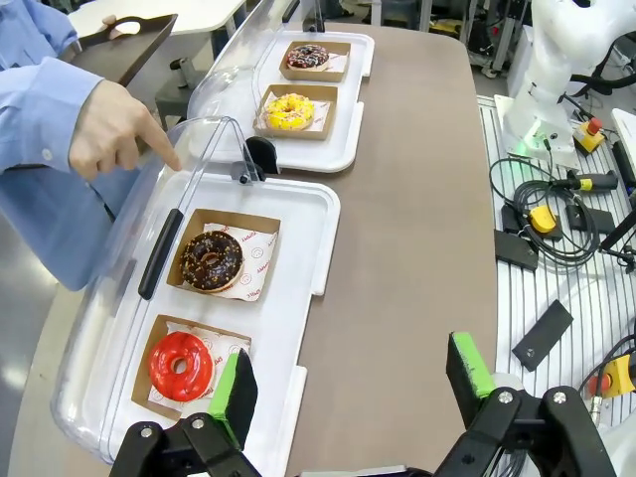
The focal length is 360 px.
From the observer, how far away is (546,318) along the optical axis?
0.580 metres

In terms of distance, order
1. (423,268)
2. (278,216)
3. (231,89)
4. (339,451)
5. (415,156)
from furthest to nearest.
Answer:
1. (415,156)
2. (278,216)
3. (423,268)
4. (231,89)
5. (339,451)

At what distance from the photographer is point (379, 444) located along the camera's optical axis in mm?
398

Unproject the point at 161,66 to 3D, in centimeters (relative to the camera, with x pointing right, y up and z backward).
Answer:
(-105.4, 120.1, -208.0)

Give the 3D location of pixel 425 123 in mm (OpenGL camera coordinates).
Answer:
(212, 232, -652)

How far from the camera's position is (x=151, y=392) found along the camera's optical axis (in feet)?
1.375

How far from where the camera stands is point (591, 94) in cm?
204.3

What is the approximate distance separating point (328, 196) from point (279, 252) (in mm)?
114

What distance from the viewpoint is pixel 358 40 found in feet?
2.551

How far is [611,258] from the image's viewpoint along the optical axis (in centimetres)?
63.9

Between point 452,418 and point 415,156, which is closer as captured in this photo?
point 452,418

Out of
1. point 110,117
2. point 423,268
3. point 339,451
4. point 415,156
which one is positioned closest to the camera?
point 110,117

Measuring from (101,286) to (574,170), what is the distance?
1.014 metres

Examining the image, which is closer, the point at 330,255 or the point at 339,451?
the point at 339,451

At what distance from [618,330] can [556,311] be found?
0.618ft

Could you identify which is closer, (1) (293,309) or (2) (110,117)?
(2) (110,117)

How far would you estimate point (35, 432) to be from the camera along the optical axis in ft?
3.676

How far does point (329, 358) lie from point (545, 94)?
2.441ft

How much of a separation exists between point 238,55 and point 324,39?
0.373m

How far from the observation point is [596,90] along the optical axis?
2.068 meters

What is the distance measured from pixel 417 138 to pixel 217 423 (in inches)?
24.70

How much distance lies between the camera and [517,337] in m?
0.587

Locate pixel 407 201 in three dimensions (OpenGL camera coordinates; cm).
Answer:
(14.7, 6.8, -56.8)
